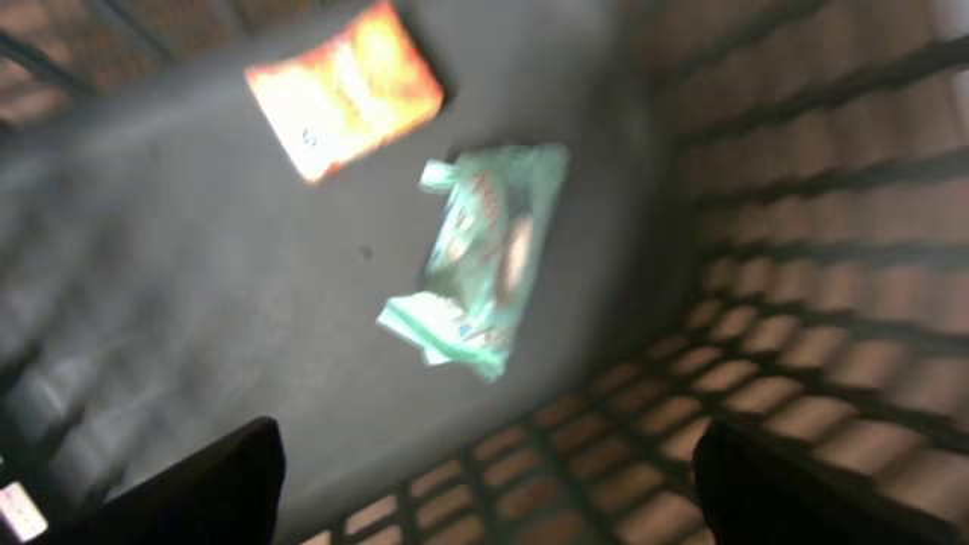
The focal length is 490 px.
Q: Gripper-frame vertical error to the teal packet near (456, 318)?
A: Down by 7.1 cm.
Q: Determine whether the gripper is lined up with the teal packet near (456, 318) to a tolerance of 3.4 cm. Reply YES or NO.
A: NO.
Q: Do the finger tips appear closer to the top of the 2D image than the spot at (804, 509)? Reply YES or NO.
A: YES.
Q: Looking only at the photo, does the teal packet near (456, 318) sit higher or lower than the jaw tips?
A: Higher.
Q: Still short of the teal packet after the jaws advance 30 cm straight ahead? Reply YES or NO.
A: NO.
